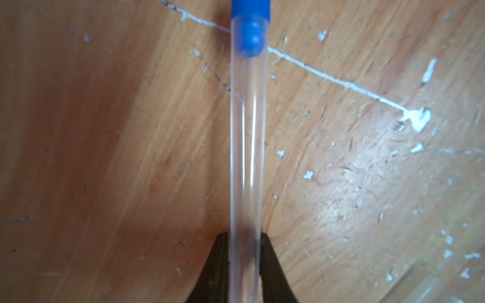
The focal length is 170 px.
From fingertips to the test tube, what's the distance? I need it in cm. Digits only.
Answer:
0.9
